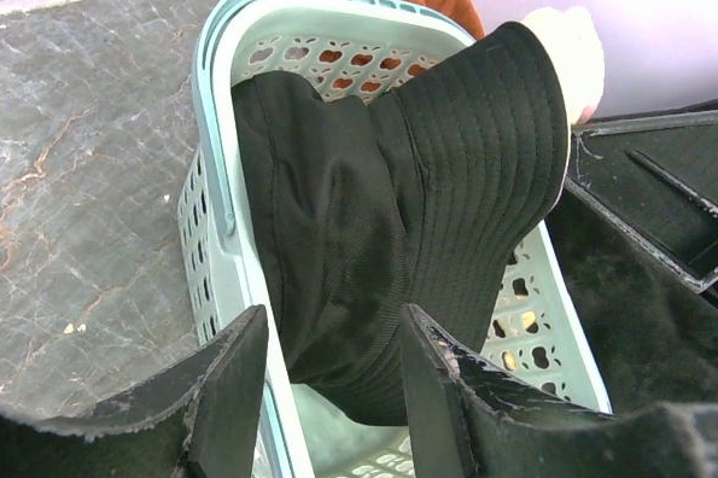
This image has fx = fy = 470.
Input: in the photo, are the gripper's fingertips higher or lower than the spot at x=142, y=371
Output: higher
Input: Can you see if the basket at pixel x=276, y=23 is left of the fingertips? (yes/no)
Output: yes
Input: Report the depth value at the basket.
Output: 21.8 cm
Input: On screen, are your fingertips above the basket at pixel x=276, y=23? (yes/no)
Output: no
